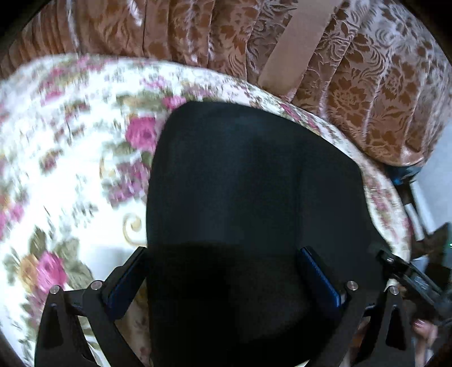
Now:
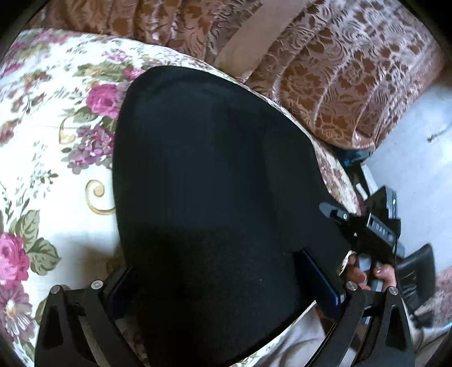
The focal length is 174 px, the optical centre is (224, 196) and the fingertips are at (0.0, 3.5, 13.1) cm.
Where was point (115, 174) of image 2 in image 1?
[148, 206]
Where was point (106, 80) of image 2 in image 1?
[145, 111]
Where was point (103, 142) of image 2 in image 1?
[142, 178]
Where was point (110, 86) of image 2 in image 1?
[149, 119]
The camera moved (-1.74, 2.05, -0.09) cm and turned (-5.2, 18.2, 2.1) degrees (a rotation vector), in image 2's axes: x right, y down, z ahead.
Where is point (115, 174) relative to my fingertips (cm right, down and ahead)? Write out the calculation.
Match in image 1: (148, 206)
Lens distortion: too large to triangulate
Depth ≈ 11.2 cm
Right of the camera ≈ -8.3 cm
Down from the camera ≈ -1.7 cm
From the fingertips = (right, down, depth) − fingertips = (-8.3, -1.7, 11.2) − (0.0, 3.5, 13.1) = (-8.3, -5.2, -1.9) cm
Between the fingers? no
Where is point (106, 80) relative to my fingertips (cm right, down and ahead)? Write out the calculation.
Match in image 1: (145, 111)
Lens distortion: too large to triangulate
Depth ≈ 14.2 cm
Right of the camera ≈ -14.7 cm
Down from the camera ≈ -14.5 cm
From the fingertips = (right, down, depth) − fingertips = (-14.7, -14.5, 14.2) − (0.0, 3.5, 13.1) = (-14.7, -18.0, 1.1) cm
Between the fingers? no
